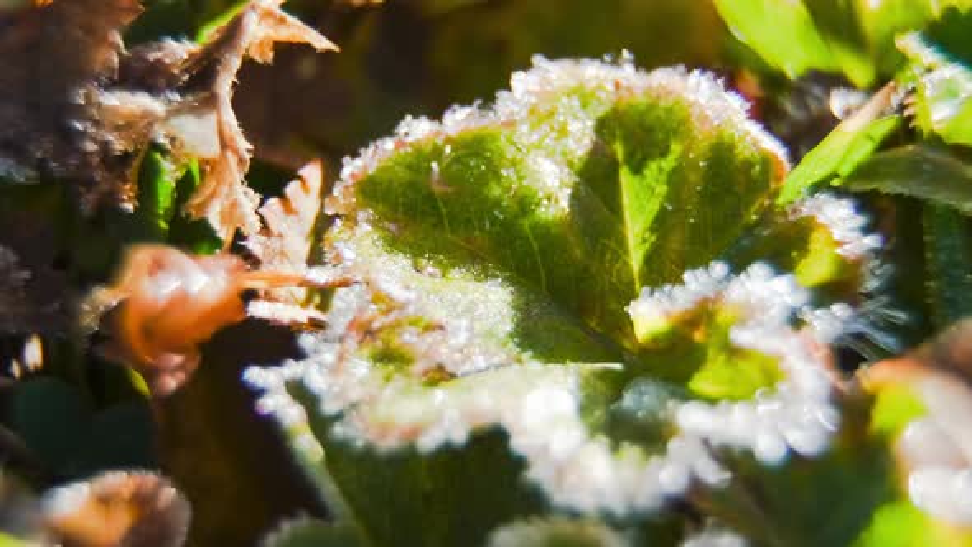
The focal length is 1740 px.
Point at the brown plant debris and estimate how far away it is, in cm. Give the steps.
Location: (177, 308)
Edge pixels: (88, 325), (348, 279)
Apparent size = √((348 - 88)² + (325 - 279)²) = 264 px
Actual size ≈ 1.4 cm
Depth = focal length × actual size / apparent size = 1740 × 1.4 / 264 = 9.2 cm
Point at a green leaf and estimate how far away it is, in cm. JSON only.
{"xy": [837, 155], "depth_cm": 9.7}
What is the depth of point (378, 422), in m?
0.077
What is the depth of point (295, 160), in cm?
10.4
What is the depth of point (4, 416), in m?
0.094
